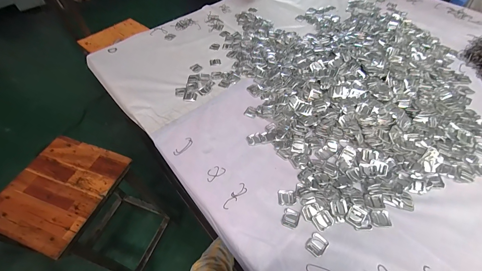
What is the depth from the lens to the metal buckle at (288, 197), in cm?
48.1
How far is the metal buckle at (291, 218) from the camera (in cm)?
45.5
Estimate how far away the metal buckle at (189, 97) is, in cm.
66.5
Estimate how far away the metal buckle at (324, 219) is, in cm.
44.9
